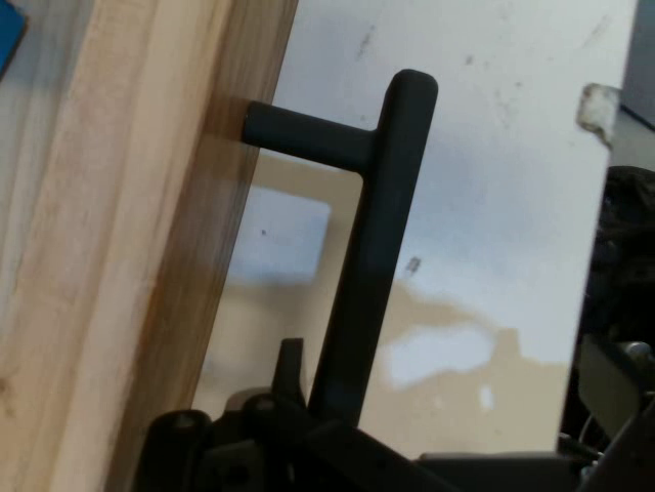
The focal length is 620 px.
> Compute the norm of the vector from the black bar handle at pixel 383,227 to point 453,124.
10.6cm.
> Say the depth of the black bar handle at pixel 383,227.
17.1cm.
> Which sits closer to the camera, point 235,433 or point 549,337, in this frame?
Point 235,433.
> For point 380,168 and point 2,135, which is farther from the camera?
Point 2,135.
